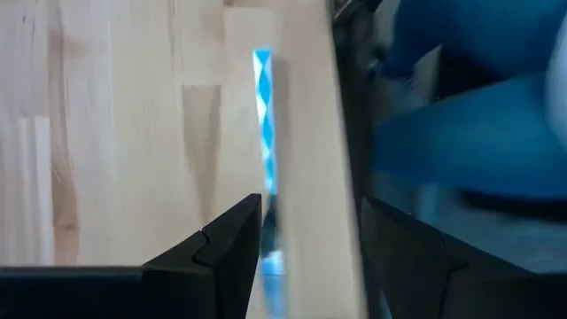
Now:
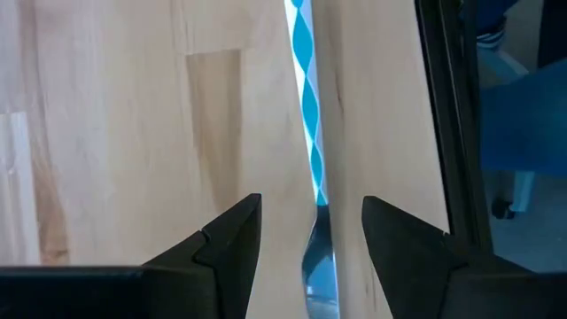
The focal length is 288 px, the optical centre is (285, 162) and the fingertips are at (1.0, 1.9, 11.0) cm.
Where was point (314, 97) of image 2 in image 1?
[270, 128]
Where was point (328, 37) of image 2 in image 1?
[280, 87]
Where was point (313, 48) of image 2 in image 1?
[270, 94]
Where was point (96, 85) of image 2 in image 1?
[110, 101]
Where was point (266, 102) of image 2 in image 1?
[236, 125]
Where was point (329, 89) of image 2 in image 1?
[280, 123]
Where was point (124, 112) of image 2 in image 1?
[131, 123]
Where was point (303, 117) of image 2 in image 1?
[262, 140]
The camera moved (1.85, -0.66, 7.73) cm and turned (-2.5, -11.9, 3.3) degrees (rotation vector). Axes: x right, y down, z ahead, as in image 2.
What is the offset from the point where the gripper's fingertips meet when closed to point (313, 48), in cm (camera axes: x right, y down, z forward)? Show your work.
Match in image 1: (270, 94)
Lens distortion: small
With the camera's turn undone = (270, 94) rotated by (2.5, 11.9, -3.3) degrees = (326, 79)
Disparity in y = 79 − 48 = 31 px
Pixels from centre = 79 − 162 = -83 px
Depth = (focal length × move down − pixels from centre × move ahead) / disparity = (288 × (-0.66) − (-83) × 7.73) / 31 = (-190.08 − (-641.59)) / 31 = 451.51 / 31 = 14.6 cm
Right of the camera = (x − centre x) × depth / focal length = (313 − 285) × 14.6 / 288 = 1.4 cm
Down from the camera = (y − centre y) × depth / focal length = (48 − 162) × 14.6 / 288 = -5.8 cm
Offset = (right, down, depth) − fingertips = (1.4, -5.8, 14.6) − (1.0, 1.9, 11.0) = (0.4, -7.7, 3.6) cm
Is that point where the fingertips would close? no
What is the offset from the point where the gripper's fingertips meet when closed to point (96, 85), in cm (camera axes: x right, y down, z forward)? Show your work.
Match in image 1: (110, 101)
Lens distortion: small
With the camera's turn undone = (110, 101) rotated by (2.5, 11.9, -3.3) degrees = (179, 102)
Disparity in x = 179 − 96 = 83 px
Pixels from centre = 179 − 285 = -106 px
Depth = (focal length × move right − pixels from centre × move ahead) / disparity = (288 × 1.85 − (-106) × 7.73) / 83 = (532.8 − (-819.38)) / 83 = 1352.18 / 83 = 16.3 cm
Right of the camera ≈ -10.9 cm
Down from the camera ≈ -4.4 cm
Offset = (right, down, depth) − fingertips = (-10.9, -4.4, 16.3) − (1.0, 1.9, 11.0) = (-11.9, -6.3, 5.3) cm
Is that point where the fingertips would close? no
